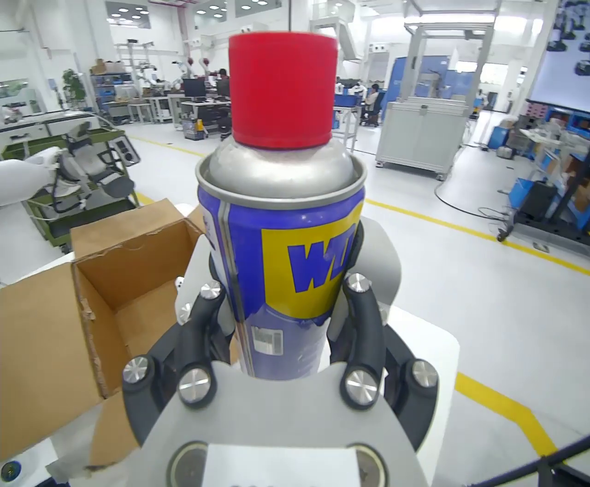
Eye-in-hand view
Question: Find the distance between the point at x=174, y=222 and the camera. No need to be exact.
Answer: 20 in

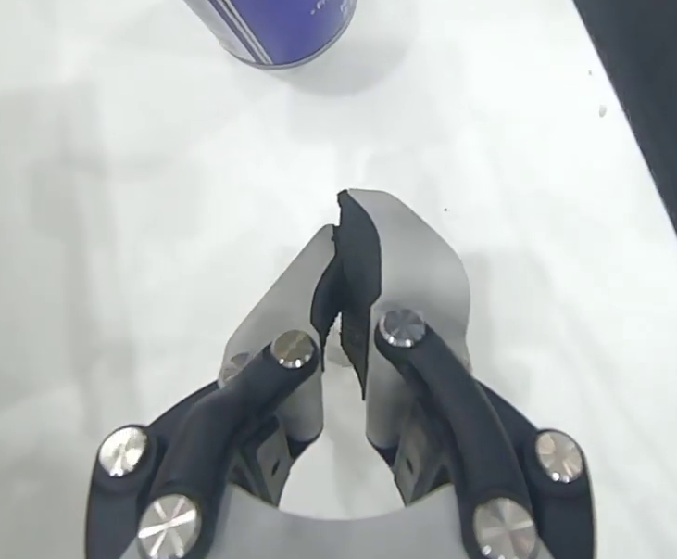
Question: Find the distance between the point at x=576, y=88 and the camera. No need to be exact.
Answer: 6 in

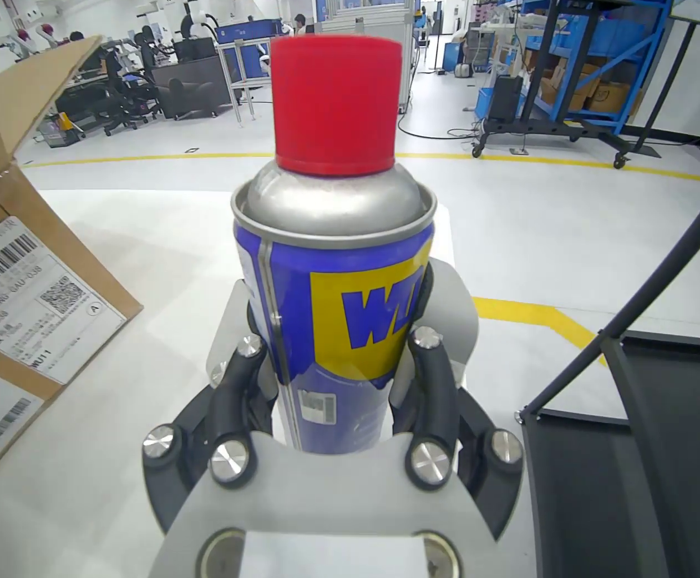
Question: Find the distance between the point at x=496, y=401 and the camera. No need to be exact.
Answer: 30 in

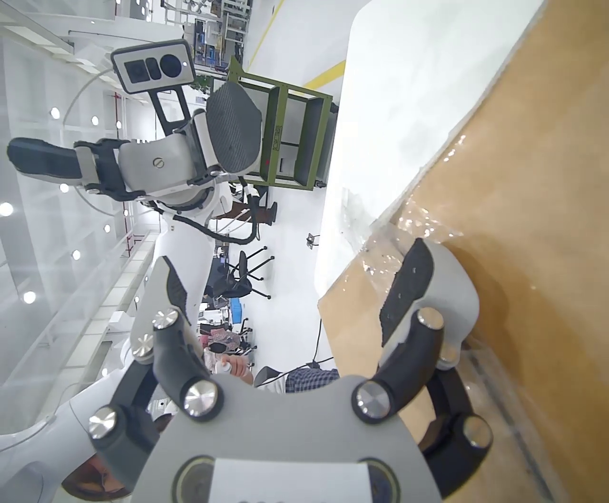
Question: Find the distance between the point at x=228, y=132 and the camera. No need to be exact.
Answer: 6 in

